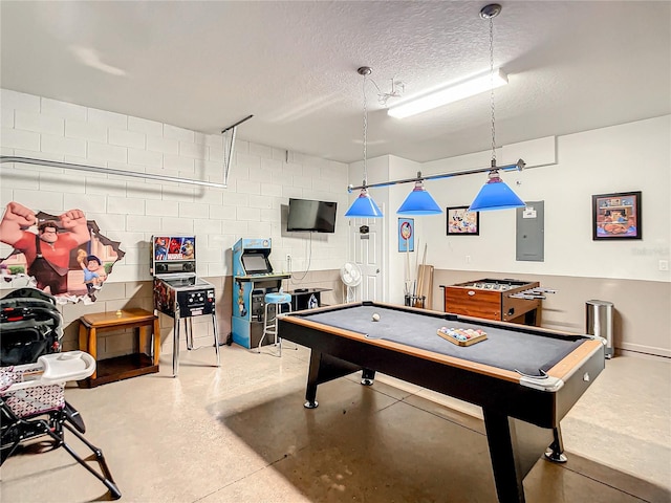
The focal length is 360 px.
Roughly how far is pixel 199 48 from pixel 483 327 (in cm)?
315

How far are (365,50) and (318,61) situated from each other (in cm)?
42

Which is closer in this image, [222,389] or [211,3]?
[211,3]

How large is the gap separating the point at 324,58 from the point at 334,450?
3050 millimetres

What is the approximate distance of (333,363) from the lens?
3.36 m

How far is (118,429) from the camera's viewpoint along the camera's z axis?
2.86 m

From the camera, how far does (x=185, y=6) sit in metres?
2.36

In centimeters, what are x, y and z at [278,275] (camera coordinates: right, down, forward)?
(-83, 34, 523)

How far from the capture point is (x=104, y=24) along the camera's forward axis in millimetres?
2551

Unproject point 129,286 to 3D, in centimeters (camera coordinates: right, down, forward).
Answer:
(-251, 43, 440)

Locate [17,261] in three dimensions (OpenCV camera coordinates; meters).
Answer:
(-3.25, 0.10, 3.68)

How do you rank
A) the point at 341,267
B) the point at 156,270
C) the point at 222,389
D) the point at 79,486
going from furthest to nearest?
the point at 341,267
the point at 156,270
the point at 222,389
the point at 79,486

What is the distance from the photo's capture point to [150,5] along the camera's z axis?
235 cm

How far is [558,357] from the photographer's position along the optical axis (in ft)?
6.63

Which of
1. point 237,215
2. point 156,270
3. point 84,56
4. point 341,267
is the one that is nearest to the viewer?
point 84,56

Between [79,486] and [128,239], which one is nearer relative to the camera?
[79,486]

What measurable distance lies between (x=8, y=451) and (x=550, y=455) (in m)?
3.54

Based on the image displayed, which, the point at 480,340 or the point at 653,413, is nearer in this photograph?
the point at 480,340

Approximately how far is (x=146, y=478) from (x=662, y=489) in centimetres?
318

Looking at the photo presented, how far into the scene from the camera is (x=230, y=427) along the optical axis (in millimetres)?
2896

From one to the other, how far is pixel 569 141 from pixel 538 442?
450cm

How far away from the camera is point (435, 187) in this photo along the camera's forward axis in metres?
6.68

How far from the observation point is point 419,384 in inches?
83.0
